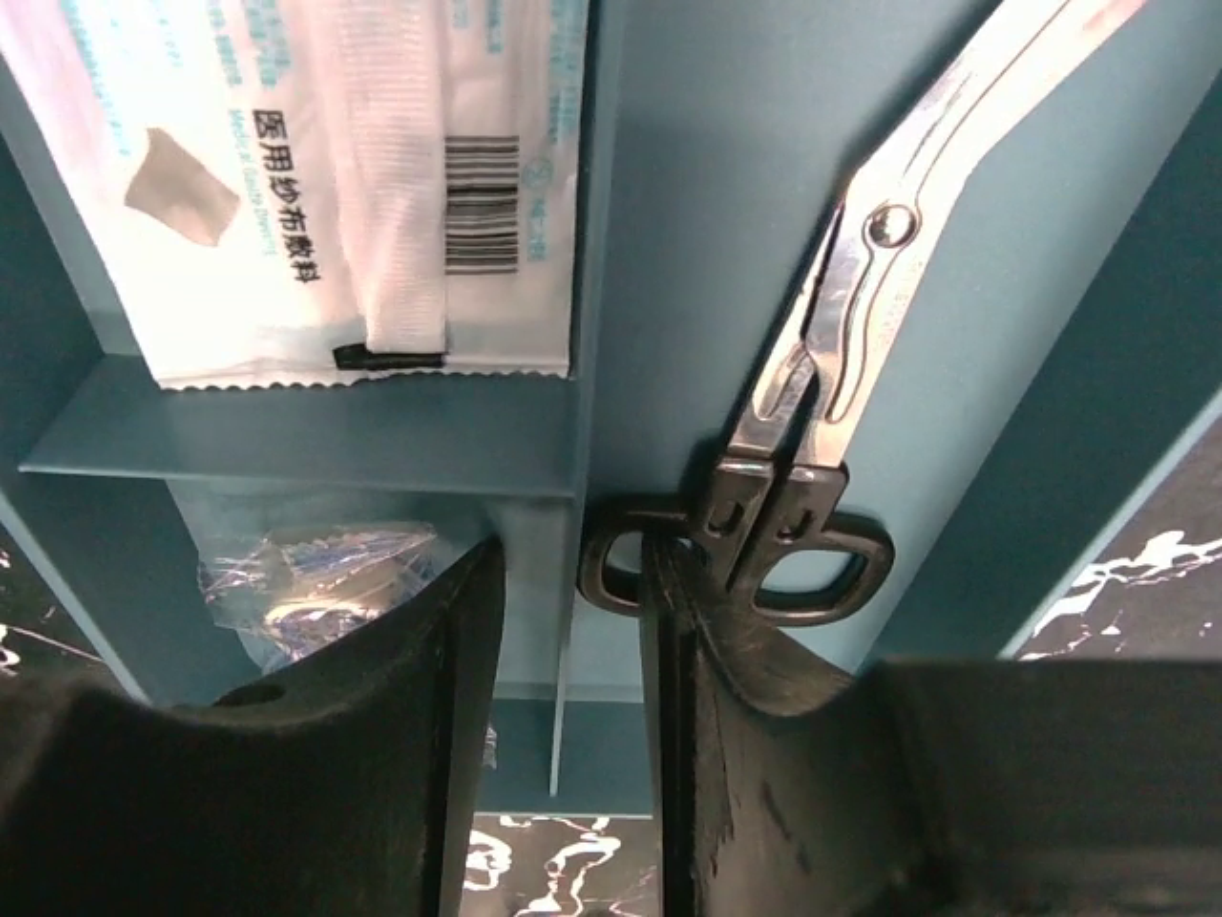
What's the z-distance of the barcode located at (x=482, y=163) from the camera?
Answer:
9.0 cm
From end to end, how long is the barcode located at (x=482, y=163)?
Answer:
1.8 cm
